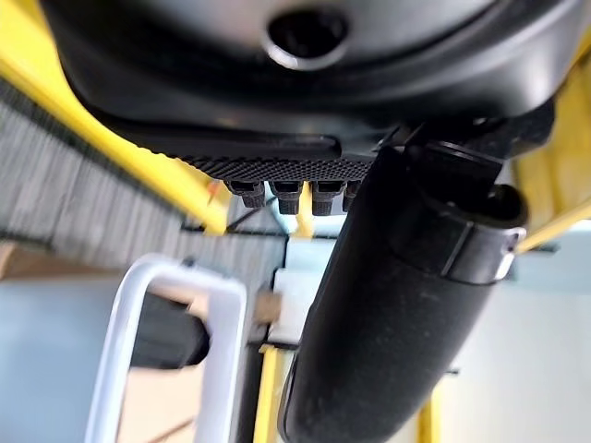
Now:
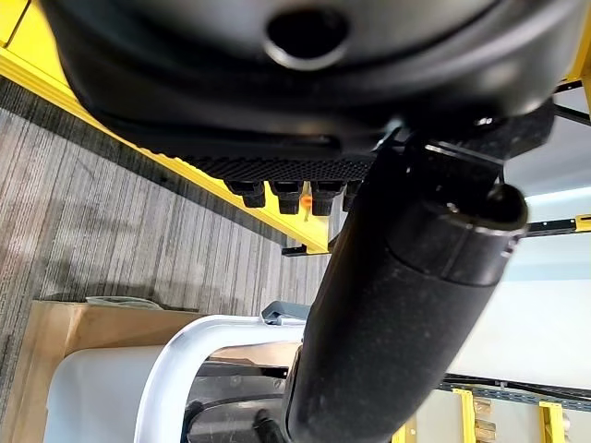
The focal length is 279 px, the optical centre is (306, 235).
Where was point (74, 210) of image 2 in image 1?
out of view
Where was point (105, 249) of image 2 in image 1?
[9, 199]
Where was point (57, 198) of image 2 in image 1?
out of view
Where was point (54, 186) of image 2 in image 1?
out of view
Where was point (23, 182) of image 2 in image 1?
out of view
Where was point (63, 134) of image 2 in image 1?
out of view
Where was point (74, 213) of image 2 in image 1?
out of view
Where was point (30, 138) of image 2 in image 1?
out of view
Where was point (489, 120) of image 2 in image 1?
on the gripper
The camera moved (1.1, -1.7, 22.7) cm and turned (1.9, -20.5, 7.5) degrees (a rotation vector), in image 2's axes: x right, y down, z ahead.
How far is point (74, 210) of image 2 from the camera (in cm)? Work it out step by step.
In image 1: out of view, so can't triangulate
Depth ≈ 53.3 cm
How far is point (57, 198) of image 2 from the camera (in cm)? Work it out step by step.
In image 1: out of view, so can't triangulate
Depth ≈ 51.2 cm
